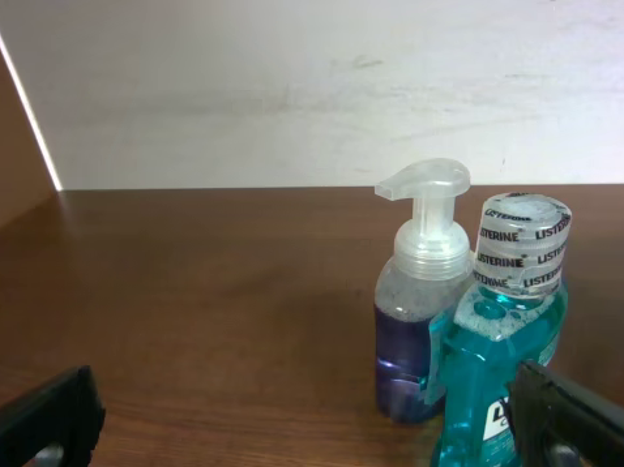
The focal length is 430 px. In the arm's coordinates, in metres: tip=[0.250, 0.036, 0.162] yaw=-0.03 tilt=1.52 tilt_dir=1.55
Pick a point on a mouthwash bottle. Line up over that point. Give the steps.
Mouthwash bottle: pixel (503, 330)
Going straight down, the gripper lands: below the picture
Gap right in the picture ≈ 0.072 m
Gap up in the picture ≈ 0.058 m
Picture right, in the arm's axes = (cos(yaw), sin(yaw)) = (cos(-0.03), sin(-0.03)) = (1.000, -0.030)
Picture up, in the arm's axes = (-sin(yaw), cos(yaw)) = (0.030, 1.000)
Move = gap right * picture right + gap up * picture up = 0.072 * (1.000, -0.030) + 0.058 * (0.030, 1.000) = (0.074, 0.056) m
New position = tip + move = (0.250, 0.036) + (0.074, 0.056) = (0.324, 0.092) m
Length of the move = sqrt(0.074^2 + 0.056^2) = 0.093 m
Lined up already (within 0.02 m)? 0.093 >= 0.02, so no
